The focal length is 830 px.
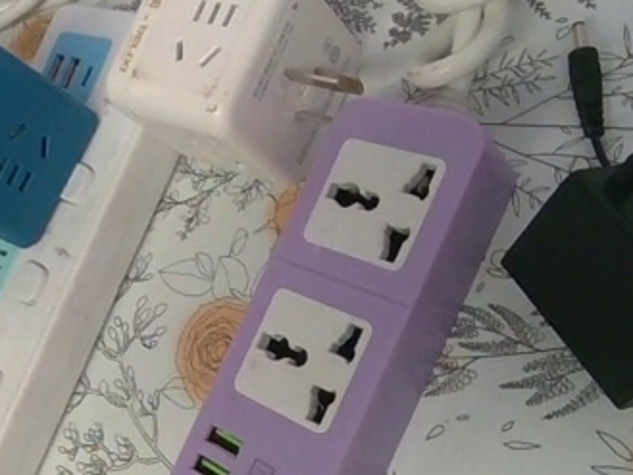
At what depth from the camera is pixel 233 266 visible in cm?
29.9

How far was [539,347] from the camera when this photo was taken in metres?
0.244

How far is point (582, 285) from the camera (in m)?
0.216

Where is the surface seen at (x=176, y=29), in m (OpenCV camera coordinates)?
(-0.046, -0.067, 0.267)

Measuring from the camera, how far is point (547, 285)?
22.3 centimetres

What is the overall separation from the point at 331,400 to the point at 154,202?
12.3cm

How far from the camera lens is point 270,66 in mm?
258

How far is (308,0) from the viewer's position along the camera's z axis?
263 millimetres

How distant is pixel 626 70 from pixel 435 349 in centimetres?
9.6

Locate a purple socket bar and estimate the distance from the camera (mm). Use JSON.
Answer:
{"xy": [326, 391], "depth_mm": 234}

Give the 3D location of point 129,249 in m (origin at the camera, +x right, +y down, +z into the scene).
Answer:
(-0.072, 0.004, 0.311)

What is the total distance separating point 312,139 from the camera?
0.287 m

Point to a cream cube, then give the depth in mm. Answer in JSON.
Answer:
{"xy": [233, 54], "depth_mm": 254}

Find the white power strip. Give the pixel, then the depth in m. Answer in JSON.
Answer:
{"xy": [77, 295], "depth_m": 0.296}

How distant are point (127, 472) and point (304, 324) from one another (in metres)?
0.099

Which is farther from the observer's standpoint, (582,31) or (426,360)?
(582,31)

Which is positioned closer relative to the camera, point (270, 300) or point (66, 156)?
point (270, 300)

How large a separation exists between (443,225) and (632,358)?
0.057 m

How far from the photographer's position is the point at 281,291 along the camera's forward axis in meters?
0.250

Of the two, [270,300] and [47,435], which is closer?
[270,300]
